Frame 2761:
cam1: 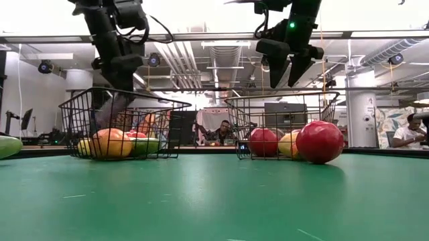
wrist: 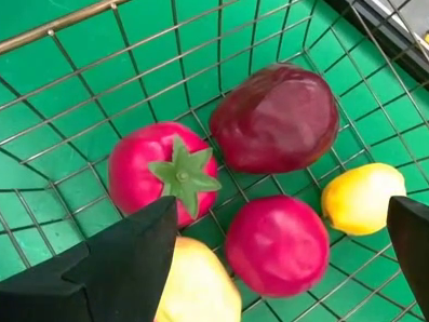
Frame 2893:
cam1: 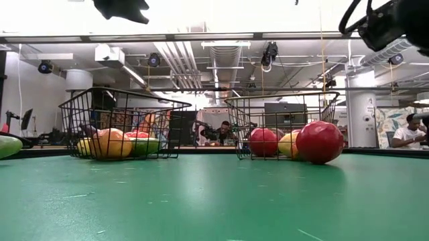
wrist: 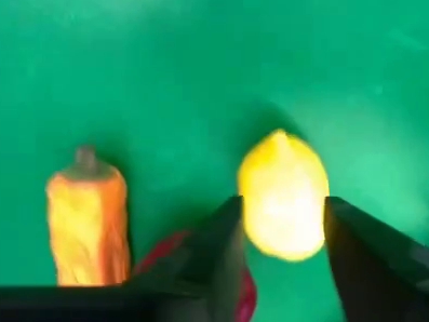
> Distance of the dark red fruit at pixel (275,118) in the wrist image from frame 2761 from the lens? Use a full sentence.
The dark red fruit at pixel (275,118) in the wrist image from frame 2761 appears at a camera distance of 22.1 centimetres.
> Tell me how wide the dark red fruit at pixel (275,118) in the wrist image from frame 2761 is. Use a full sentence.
From the image, the width of the dark red fruit at pixel (275,118) in the wrist image from frame 2761 is estimated at 8.1 centimetres.
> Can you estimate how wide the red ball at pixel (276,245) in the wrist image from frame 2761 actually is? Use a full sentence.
Edge to edge, the red ball at pixel (276,245) in the wrist image from frame 2761 spans 6.5 centimetres.
